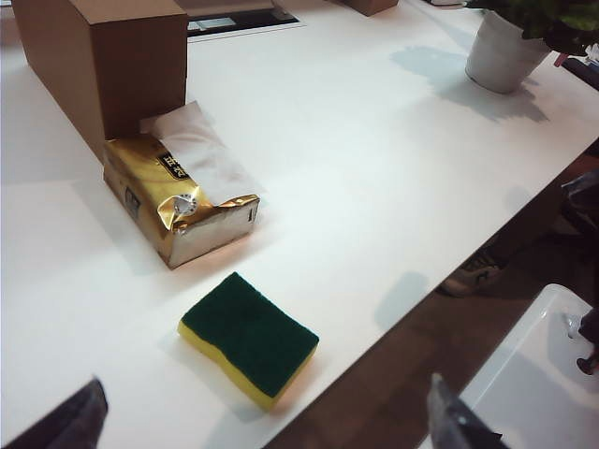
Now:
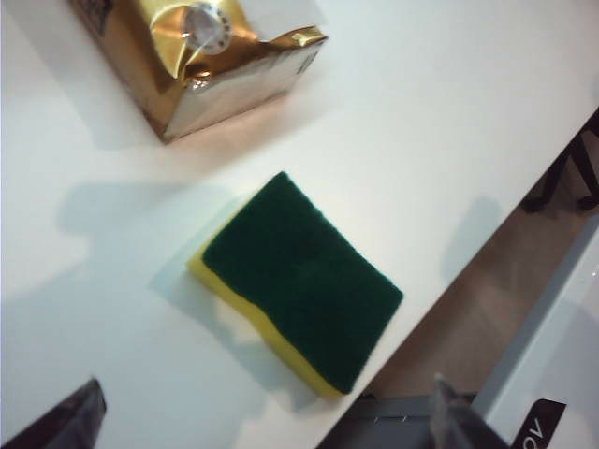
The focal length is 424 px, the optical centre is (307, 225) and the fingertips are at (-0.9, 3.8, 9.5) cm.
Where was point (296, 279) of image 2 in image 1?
[243, 331]
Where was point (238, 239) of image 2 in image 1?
[204, 309]
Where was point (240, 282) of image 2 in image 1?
[203, 331]
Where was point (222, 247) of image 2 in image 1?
[194, 313]
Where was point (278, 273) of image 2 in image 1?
[229, 327]
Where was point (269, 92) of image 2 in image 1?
[233, 233]
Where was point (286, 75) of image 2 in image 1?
[240, 222]
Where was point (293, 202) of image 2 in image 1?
[240, 288]
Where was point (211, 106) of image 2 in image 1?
[193, 243]
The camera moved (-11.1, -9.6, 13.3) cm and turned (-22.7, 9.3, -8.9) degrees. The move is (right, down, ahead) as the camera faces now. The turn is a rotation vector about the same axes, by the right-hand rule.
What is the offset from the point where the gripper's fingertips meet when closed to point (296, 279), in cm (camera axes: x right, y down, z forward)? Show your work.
Match in image 1: (243, 331)
Lens distortion: small
With the camera's turn undone = (243, 331) rotated by (22.7, -9.3, 8.9) degrees = (168, 144)
Disparity in y = 144 - 279 = -135 px
Pixels from centre = 144 - 225 = -81 px
Depth = (focal length * move down - pixels from centre * move ahead) / disparity = (424 * (-9.6) - (-81) * 13.3) / (-135) = (-4070.4 - (-1077.3)) / (-135) = -2993.1 / (-135) = 22.2 cm
Right of the camera = (x - centre x) * depth / focal length = (296 - 307) * 22.2 / 424 = -0.6 cm
Down from the camera = (y - centre y) * depth / focal length = (279 - 225) * 22.2 / 424 = 2.8 cm
Offset = (right, down, depth) - fingertips = (-0.6, 2.8, 22.2) - (-0.9, 3.8, 9.5) = (0.3, -1.0, 12.7) cm
Would closing now pinch that exact spot? no
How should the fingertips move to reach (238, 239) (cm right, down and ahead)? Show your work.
Match in image 1: (204, 309)
Lens distortion: small
With the camera's turn undone = (204, 309) rotated by (22.7, -9.3, 8.9) degrees = (126, 115)
Disparity in y = 115 - 239 = -124 px
Pixels from centre = 115 - 225 = -110 px
Depth = (focal length * move down - pixels from centre * move ahead) / disparity = (424 * (-9.6) - (-110) * 13.3) / (-124) = (-4070.4 - (-1463)) / (-124) = -2607.4 / (-124) = 21.0 cm
Right of the camera = (x - centre x) * depth / focal length = (238 - 307) * 21.0 / 424 = -3.4 cm
Down from the camera = (y - centre y) * depth / focal length = (239 - 225) * 21.0 / 424 = 0.7 cm
Offset = (right, down, depth) - fingertips = (-3.4, 0.7, 21.0) - (-0.9, 3.8, 9.5) = (-2.5, -3.1, 11.5) cm
Would closing now pinch that exact spot? no
